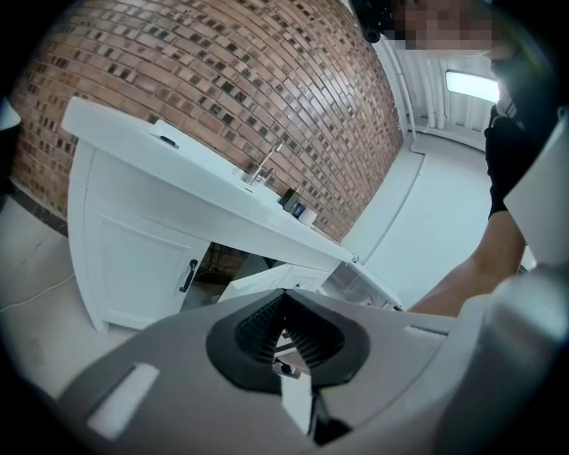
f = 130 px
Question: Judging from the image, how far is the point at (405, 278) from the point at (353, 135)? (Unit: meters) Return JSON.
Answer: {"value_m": 1.381}

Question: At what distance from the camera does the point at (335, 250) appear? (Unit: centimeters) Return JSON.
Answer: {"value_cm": 50.6}

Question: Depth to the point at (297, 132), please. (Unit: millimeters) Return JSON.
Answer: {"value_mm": 690}

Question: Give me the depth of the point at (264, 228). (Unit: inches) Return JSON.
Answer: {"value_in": 12.8}

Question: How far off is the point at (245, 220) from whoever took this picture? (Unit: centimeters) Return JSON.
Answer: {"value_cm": 28.9}

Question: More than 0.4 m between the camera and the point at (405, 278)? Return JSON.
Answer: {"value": true}

